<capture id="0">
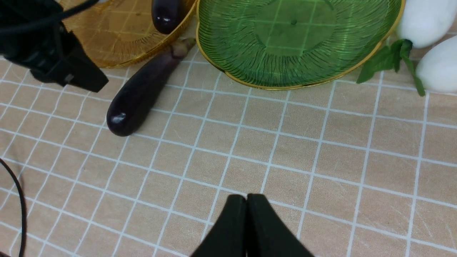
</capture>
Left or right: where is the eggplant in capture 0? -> left
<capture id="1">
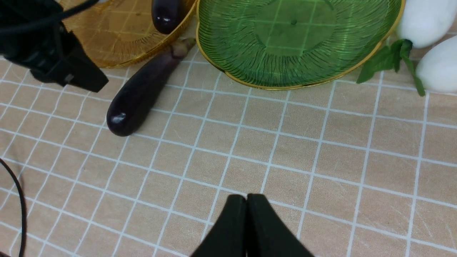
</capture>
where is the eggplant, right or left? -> left
